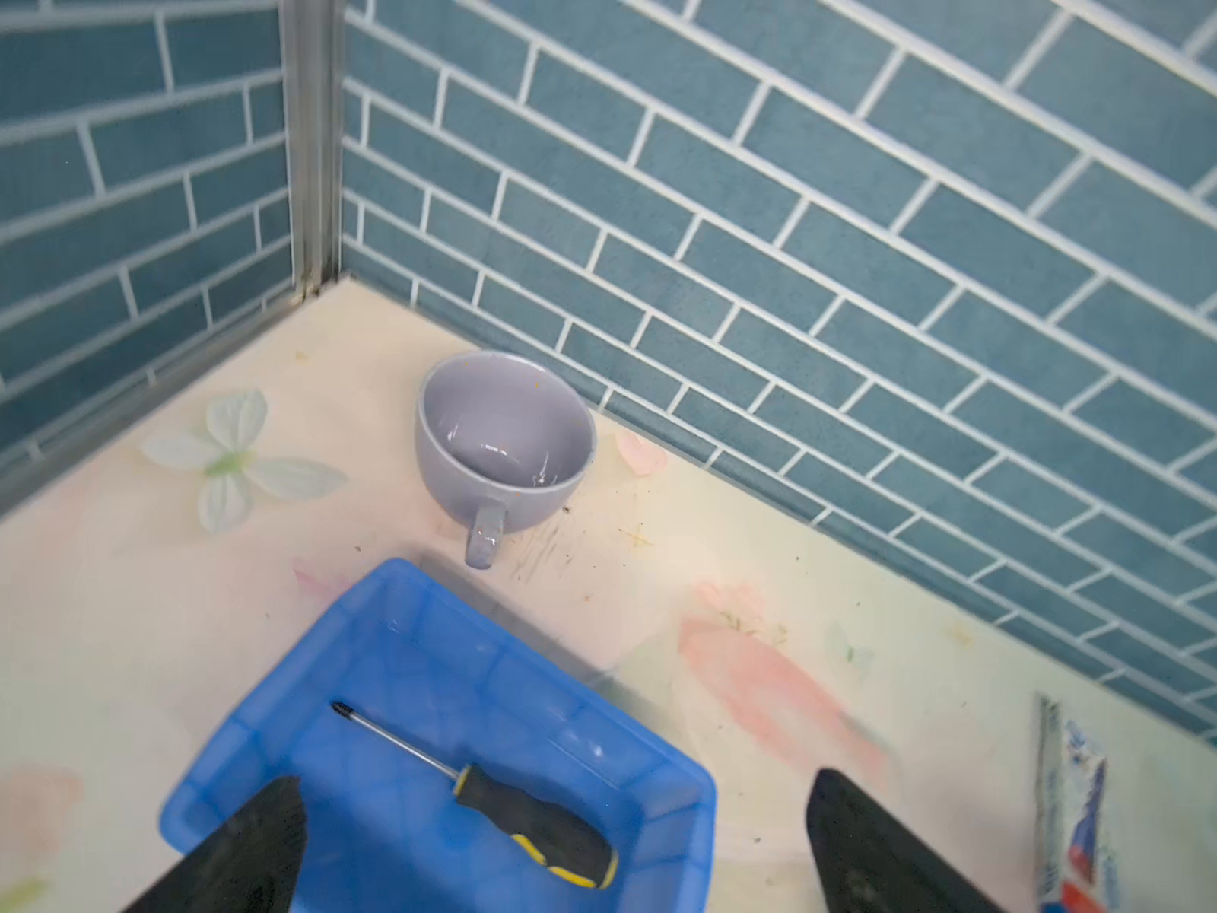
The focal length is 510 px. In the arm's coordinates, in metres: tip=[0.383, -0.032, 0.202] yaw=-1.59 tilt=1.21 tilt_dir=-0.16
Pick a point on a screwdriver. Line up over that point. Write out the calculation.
Screwdriver: at (553, 835)
Going straight down, the gripper lands at: (411, 878)
Gap right in the picture ≈ 0.064 m
Gap up in the picture ≈ 0.016 m
Picture right, in the arm's axes = (cos(yaw), sin(yaw)) = (cos(-1.59), sin(-1.59)) = (-0.019, -1.000)
Picture up, in the arm's axes = (-sin(yaw), cos(yaw)) = (1.000, -0.019)
Move = gap right * picture right + gap up * picture up = 0.064 * (-0.019, -1.000) + 0.016 * (1.000, -0.019) = (0.015, -0.064) m
Goal = tip + move = (0.383, -0.032) + (0.015, -0.064) = (0.398, -0.096) m
Length of the move = sqrt(0.015^2 + (-0.064)^2) = 0.066 m
Already lined up (within 0.02 m)? 0.066 >= 0.02, so no
